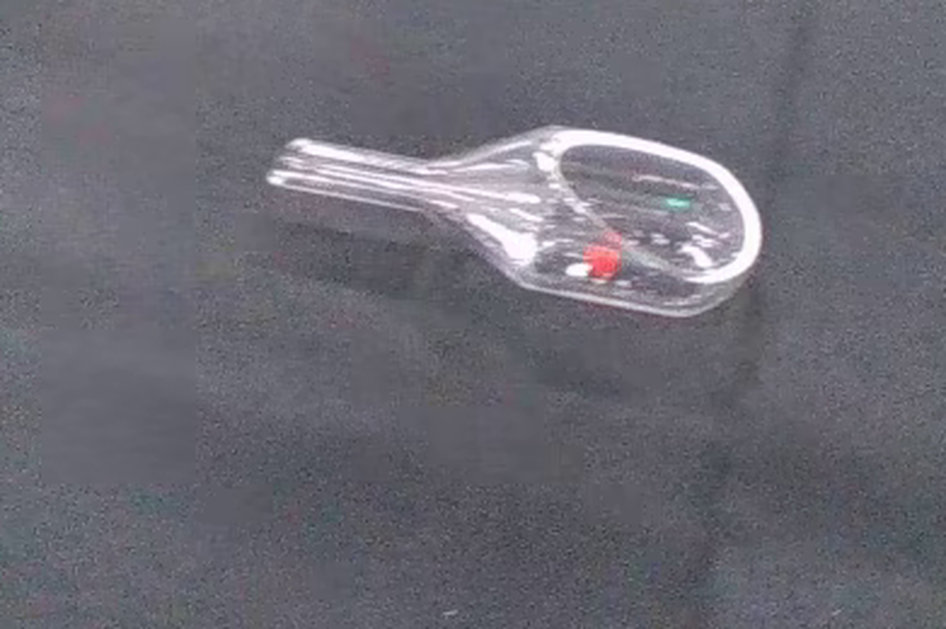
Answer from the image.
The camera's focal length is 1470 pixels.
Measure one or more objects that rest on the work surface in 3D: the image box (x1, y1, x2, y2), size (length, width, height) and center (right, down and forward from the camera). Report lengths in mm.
- clear plastic scoop: [269, 128, 762, 317]; [110, 35, 19]; [8, -26, 326] mm

